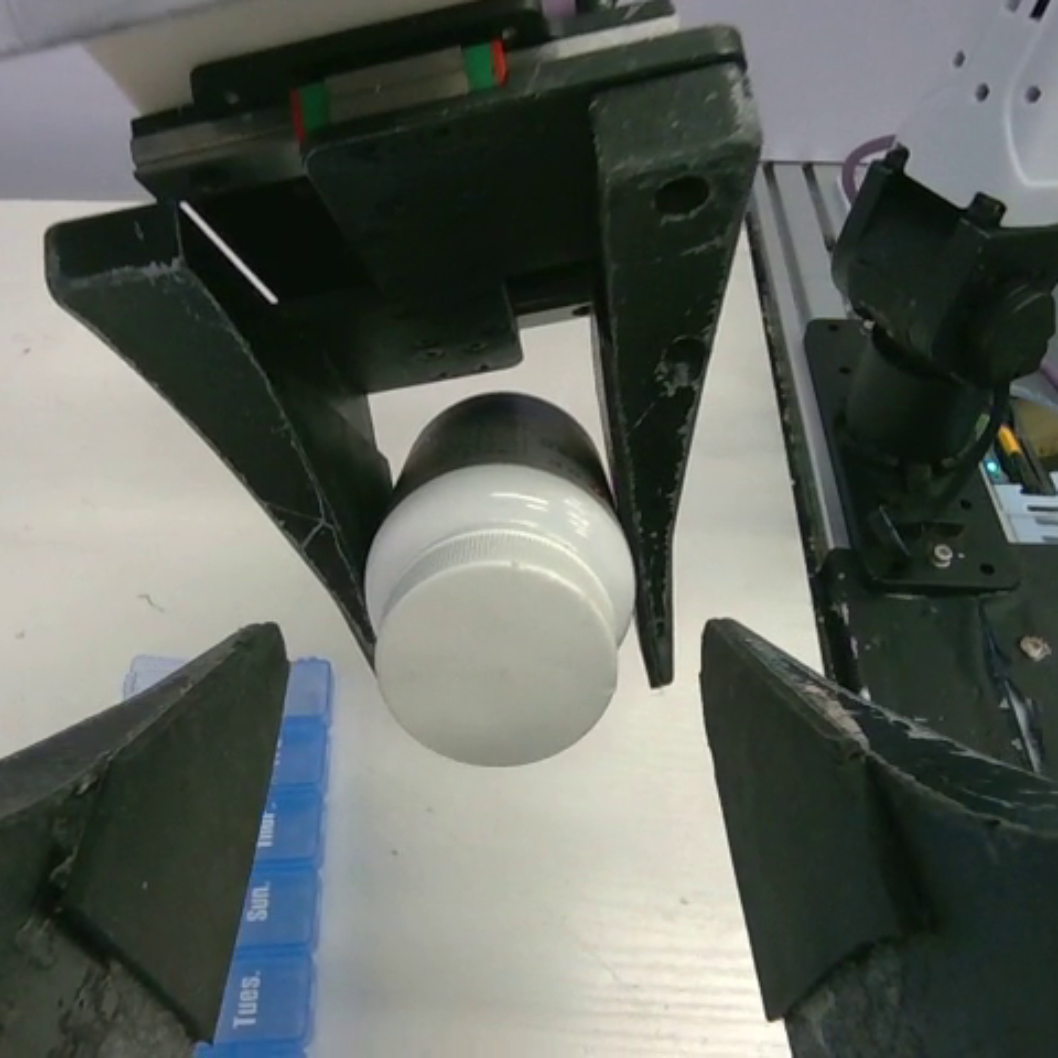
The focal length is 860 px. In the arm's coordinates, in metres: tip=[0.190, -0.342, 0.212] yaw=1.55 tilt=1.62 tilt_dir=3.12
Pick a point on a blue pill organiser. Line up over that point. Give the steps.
Blue pill organiser: at (265, 1012)
Where the gripper would land: (488, 638)
Offset right in the image ~ -0.085 m
Offset up in the image ~ -0.018 m
Image right, in the arm's axes = (cos(yaw), sin(yaw)) = (cos(1.55), sin(1.55)) = (0.021, 1.000)
Image up, in the arm's axes = (-sin(yaw), cos(yaw)) = (-1.000, 0.021)
Move = offset right * image right + offset up * image up = -0.085 * (0.021, 1.000) + (-0.018) * (-1.000, 0.021) = (0.016, -0.085) m
Goal = tip + move = (0.190, -0.342) + (0.016, -0.085) = (0.206, -0.427) m
Length of the move = sqrt(0.016**2 + (-0.085)**2) = 0.086 m
Lined up before moving (within 0.02 m)? 0.086 >= 0.02, so no
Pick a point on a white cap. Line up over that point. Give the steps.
White cap: at (501, 585)
Where the gripper would land: (488, 638)
Offset right in the image ~ 0.004 m
Offset up in the image ~ -0.005 m, after correcting for the viewing angle (in raw pixels, the point is above the landing spot)
Image right, in the arm's axes = (cos(yaw), sin(yaw)) = (cos(1.55), sin(1.55)) = (0.021, 1.000)
Image up, in the arm's axes = (-sin(yaw), cos(yaw)) = (-1.000, 0.021)
Move = offset right * image right + offset up * image up = 0.004 * (0.021, 1.000) + (-0.005) * (-1.000, 0.021) = (0.005, 0.004) m
Goal = tip + move = (0.190, -0.342) + (0.005, 0.004) = (0.195, -0.338) m
Length of the move = sqrt(0.005**2 + 0.004**2) = 0.006 m
Lined up before moving (within 0.02 m)? 0.006 < 0.02, so yes
